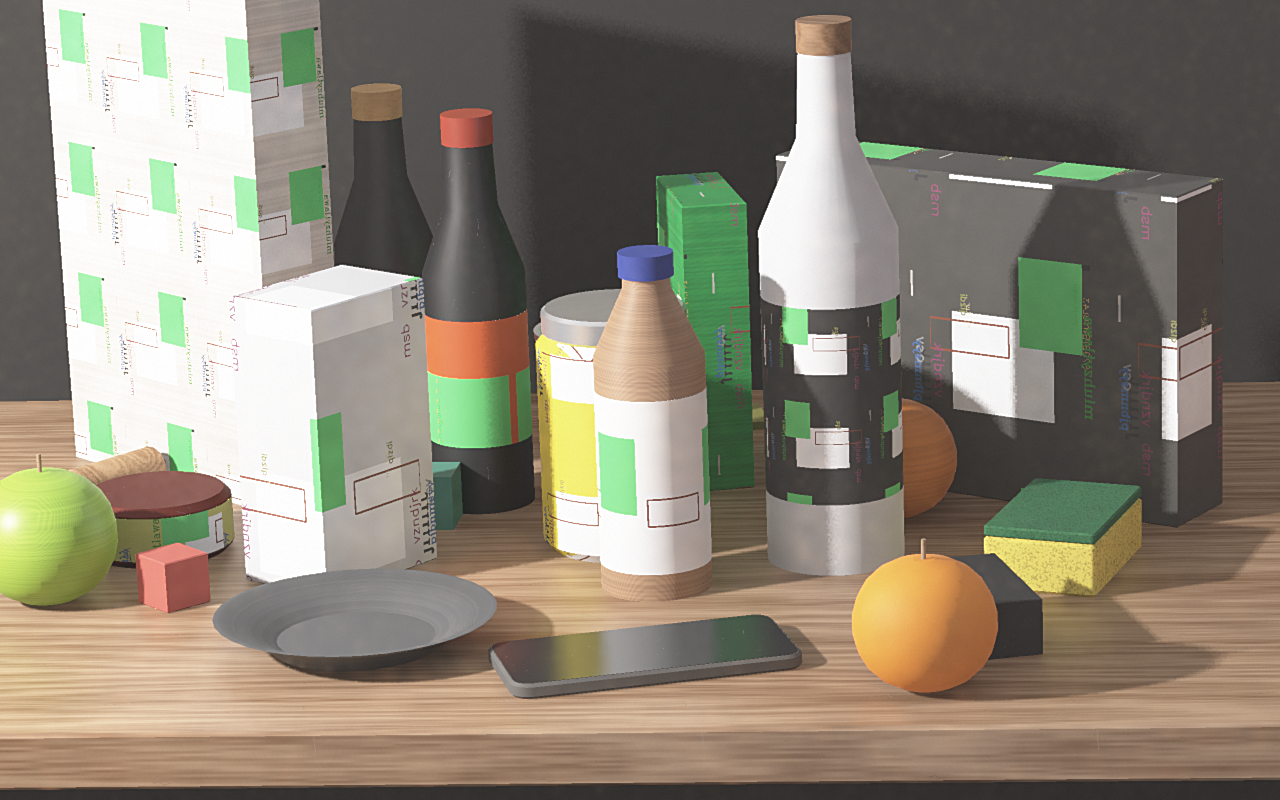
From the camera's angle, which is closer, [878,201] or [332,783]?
[332,783]

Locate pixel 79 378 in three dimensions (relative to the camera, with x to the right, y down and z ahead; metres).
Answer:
(-0.344, -0.013, 2.507)

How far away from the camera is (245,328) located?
2.223 metres

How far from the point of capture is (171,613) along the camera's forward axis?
2215 millimetres

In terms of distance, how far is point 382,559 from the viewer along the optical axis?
2.259m

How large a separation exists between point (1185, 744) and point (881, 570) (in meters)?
0.174

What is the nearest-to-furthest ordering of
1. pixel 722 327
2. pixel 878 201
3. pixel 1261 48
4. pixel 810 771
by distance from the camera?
pixel 810 771 → pixel 878 201 → pixel 722 327 → pixel 1261 48

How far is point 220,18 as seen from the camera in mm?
2328

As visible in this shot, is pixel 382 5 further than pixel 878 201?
Yes

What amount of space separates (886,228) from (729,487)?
260 millimetres

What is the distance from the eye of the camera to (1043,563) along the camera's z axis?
218.8 cm

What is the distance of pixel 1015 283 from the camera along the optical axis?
7.631ft

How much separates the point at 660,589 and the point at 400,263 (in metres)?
0.331

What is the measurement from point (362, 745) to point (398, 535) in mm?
264

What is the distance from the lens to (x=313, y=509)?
7.284ft

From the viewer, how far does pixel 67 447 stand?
255.0 cm

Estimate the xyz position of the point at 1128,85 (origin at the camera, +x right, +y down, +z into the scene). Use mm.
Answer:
(323, -208, 2701)
